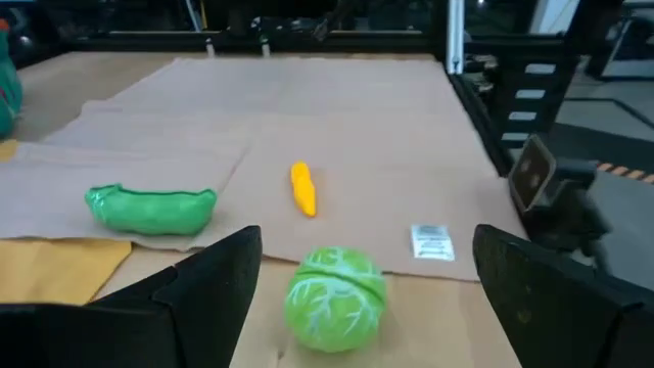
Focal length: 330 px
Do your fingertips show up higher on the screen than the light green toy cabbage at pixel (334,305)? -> Yes
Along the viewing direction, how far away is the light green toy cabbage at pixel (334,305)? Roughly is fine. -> 143mm
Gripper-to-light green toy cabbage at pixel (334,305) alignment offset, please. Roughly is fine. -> Left: 8mm / down: 41mm
